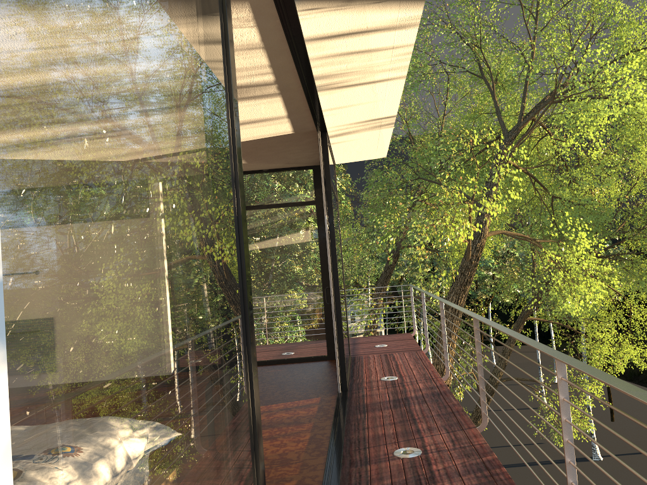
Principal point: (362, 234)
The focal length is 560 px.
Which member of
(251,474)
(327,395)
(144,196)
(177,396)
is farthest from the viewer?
(327,395)

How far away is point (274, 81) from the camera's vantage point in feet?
12.3

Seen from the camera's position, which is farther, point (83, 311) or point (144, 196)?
point (144, 196)

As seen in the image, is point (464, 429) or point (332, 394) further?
point (332, 394)

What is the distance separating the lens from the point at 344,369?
17.3 feet

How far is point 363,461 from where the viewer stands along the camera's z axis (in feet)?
11.1

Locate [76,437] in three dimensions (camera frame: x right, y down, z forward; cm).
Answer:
(-22, 15, 42)

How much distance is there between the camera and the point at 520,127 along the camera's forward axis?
1231 centimetres

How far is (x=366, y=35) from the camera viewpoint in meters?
3.36

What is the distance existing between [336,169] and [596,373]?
25280 millimetres

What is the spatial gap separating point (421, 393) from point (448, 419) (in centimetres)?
87

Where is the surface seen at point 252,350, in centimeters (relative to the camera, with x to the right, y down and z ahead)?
(-21, 22, 106)

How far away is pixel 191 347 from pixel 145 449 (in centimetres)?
18

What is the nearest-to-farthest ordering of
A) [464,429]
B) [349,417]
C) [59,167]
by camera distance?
[59,167], [464,429], [349,417]

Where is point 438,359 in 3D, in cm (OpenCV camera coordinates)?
(130, 217, 965)

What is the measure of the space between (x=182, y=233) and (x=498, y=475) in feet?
9.16

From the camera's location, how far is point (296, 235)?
7141mm

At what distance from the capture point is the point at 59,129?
433 mm

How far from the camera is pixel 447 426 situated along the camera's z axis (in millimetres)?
3922

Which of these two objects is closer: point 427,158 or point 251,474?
point 251,474

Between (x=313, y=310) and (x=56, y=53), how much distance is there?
6760 mm

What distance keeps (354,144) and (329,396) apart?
9.37 ft

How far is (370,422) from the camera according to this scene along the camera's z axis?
4.18 m
